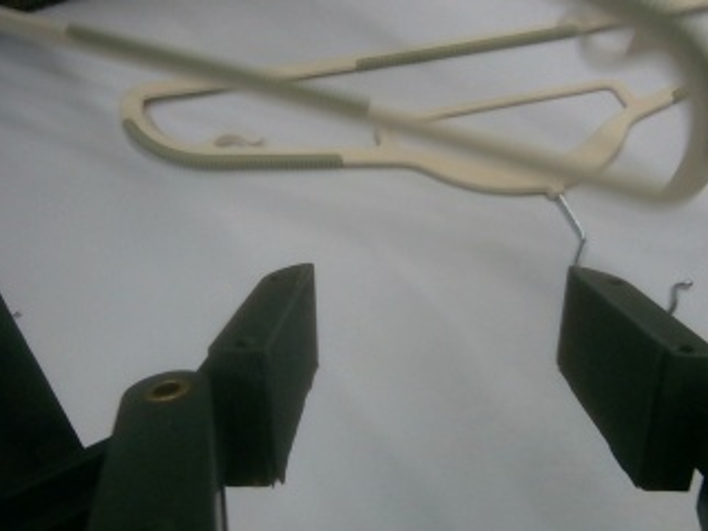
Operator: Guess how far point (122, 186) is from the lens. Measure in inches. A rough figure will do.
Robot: Roughly 10 in.
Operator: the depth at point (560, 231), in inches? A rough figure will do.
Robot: Roughly 9 in.
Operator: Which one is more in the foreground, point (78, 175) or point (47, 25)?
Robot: Point (78, 175).
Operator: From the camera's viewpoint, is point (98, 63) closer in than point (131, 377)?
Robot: No.
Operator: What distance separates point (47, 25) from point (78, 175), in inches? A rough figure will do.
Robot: Roughly 5 in.
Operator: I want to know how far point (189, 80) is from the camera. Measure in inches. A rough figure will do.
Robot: Roughly 11 in.
